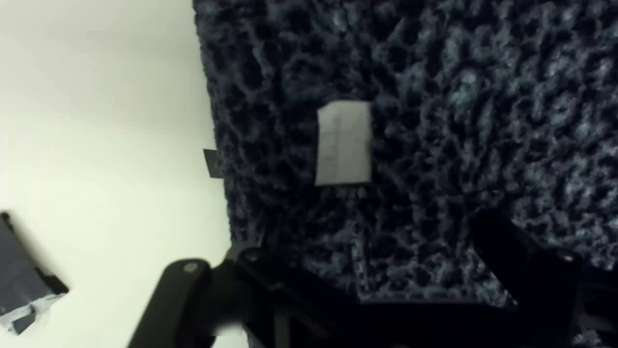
Question: Locate the small pale tag with one point.
Answer: (344, 142)

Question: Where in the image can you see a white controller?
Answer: not in this picture

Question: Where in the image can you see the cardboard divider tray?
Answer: not found

